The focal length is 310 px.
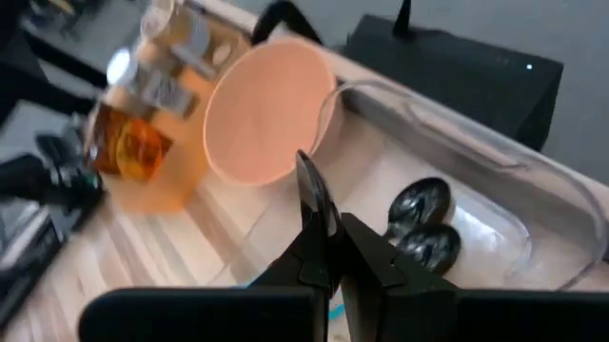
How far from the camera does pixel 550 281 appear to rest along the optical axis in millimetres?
211

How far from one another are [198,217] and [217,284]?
89mm

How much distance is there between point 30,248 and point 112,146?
1.118 feet

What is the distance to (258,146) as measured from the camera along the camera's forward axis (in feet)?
1.098

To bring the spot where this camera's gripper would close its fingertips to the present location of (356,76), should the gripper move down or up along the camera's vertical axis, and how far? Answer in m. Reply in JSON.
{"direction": "up", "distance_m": 0.112}

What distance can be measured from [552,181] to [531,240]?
0.045m

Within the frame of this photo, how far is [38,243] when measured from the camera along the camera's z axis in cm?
52.5

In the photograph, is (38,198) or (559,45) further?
(559,45)

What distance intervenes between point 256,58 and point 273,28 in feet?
0.276

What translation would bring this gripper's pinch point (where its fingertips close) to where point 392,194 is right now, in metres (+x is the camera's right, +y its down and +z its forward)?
(0.068, 0.001, 0.167)

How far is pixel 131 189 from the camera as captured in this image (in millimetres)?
386

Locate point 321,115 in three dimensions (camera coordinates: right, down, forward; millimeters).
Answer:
(13, -47, 253)

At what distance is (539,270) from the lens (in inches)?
8.46

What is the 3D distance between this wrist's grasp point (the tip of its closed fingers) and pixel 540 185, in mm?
179

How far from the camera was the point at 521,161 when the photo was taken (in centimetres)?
22.0

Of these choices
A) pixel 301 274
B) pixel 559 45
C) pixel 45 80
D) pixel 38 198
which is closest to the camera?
pixel 301 274

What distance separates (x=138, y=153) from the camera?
1.271ft

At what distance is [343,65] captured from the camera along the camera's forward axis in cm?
31.3

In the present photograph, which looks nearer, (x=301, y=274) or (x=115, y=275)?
(x=301, y=274)

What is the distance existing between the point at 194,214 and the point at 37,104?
2.266 ft

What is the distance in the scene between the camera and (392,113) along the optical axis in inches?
10.88

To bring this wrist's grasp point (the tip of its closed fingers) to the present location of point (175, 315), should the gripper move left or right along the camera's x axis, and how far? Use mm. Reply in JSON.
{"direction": "left", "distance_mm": 26}

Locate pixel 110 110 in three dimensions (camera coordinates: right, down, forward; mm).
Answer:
(-225, -72, 356)

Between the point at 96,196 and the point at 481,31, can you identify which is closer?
the point at 96,196

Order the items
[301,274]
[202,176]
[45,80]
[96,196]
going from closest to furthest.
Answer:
[301,274] → [202,176] → [96,196] → [45,80]

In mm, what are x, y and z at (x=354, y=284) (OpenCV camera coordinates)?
(13, 28, 78)

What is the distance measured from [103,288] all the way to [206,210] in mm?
221
